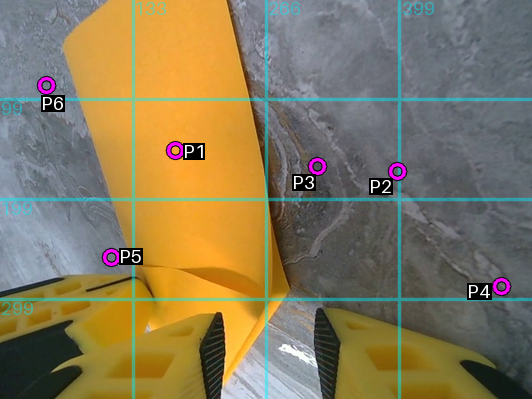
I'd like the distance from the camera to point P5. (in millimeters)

183 millimetres

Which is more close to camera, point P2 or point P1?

Point P2

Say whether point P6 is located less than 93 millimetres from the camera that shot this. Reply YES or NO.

NO

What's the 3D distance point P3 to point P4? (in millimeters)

44 millimetres

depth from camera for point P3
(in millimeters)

82 millimetres

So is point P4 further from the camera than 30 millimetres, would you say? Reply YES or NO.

YES

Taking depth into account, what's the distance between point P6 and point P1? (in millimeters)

116 millimetres

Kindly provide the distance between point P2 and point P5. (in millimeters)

160 millimetres

